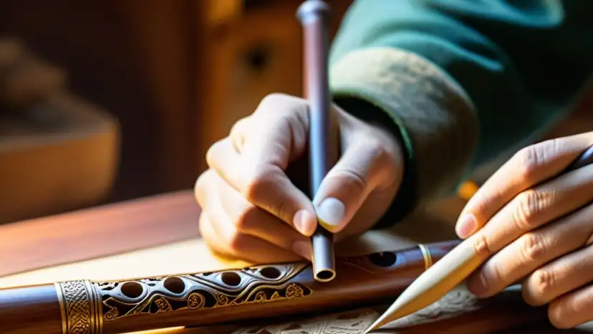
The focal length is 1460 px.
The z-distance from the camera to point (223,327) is 68.3cm.
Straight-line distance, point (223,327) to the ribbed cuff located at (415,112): 19.5cm.
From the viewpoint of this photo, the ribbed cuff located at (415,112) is 81.0cm away.
